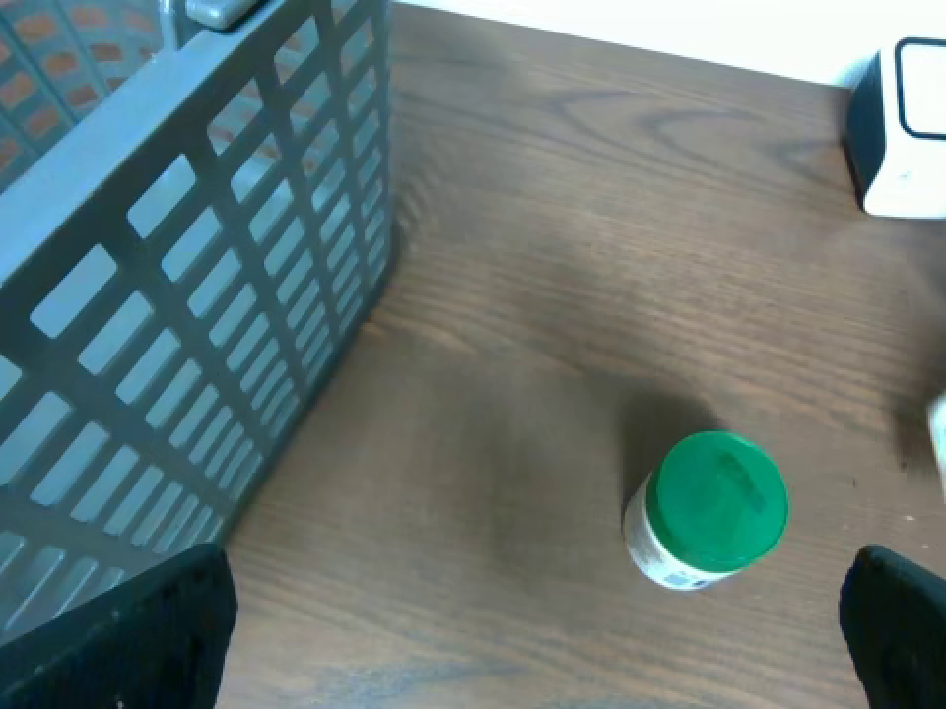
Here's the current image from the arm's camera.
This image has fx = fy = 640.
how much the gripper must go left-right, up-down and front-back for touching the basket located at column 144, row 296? 116 millimeters to the left; 4 millimeters up; 108 millimeters forward
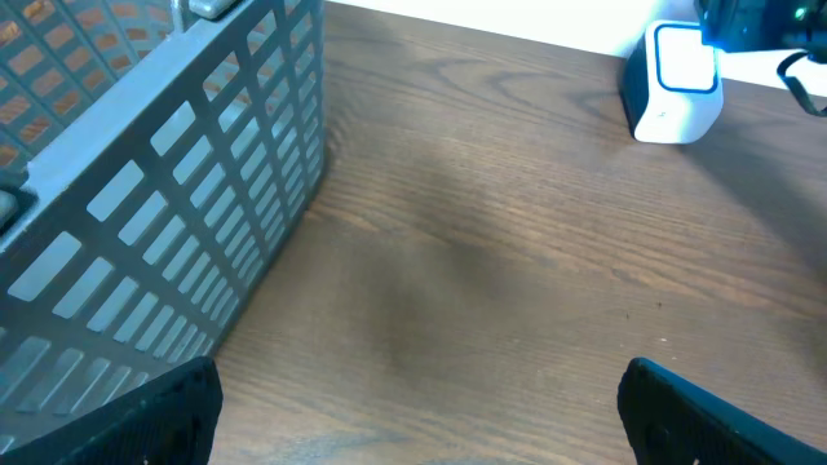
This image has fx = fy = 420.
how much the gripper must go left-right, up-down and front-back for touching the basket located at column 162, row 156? 112 millimeters to the left; 21 millimeters up; 109 millimeters forward
